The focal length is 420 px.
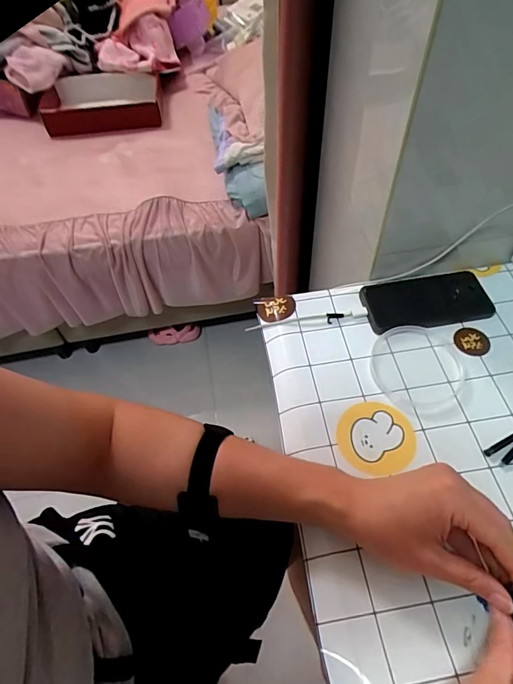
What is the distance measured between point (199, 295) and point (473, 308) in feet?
2.59

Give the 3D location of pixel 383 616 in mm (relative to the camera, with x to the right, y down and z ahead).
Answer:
(105, 226, 351)

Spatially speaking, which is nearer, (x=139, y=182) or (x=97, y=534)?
(x=97, y=534)

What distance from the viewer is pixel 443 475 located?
0.34 meters

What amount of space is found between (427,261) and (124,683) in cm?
55.6

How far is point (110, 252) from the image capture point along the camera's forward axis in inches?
39.41

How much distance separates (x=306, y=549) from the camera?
1.260 feet

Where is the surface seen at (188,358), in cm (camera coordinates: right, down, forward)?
(-24.6, 6.1, 153.2)

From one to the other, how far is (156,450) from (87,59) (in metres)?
1.41

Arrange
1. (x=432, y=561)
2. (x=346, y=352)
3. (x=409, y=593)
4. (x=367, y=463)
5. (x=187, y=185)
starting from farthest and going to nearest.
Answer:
(x=187, y=185) > (x=346, y=352) > (x=367, y=463) > (x=409, y=593) > (x=432, y=561)

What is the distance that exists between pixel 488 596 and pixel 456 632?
0.168 ft

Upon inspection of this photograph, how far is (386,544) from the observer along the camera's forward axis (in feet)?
1.10

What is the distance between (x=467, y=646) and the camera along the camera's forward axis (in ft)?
1.11

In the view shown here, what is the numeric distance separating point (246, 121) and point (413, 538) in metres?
1.02

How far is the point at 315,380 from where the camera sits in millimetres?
475

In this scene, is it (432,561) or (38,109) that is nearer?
(432,561)

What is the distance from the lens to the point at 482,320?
0.51 m

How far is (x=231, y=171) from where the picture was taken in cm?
102.0

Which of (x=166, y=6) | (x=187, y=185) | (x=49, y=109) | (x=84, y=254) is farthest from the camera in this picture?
(x=166, y=6)

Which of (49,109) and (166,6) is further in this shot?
(166,6)

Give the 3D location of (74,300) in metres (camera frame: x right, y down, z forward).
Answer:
(-0.477, -0.108, 1.108)

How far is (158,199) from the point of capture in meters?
1.03

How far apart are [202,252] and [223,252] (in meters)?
0.06
